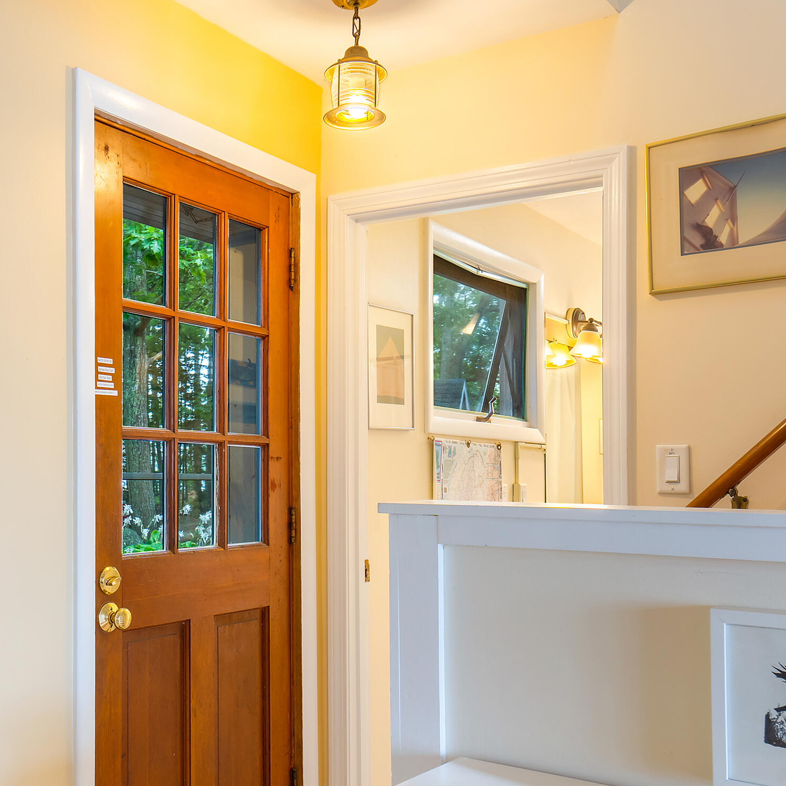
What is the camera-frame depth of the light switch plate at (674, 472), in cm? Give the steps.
Edges: (672, 445), (672, 493)
Real span parallel to the image plane ≈ 12.1 cm
Span in the image = 493 − 445 = 48 px
Focal length ≈ 1070 px
Distance from the camera = focal length × real span / span in the image = 1070 × 12.1 / 48 = 269.7 cm
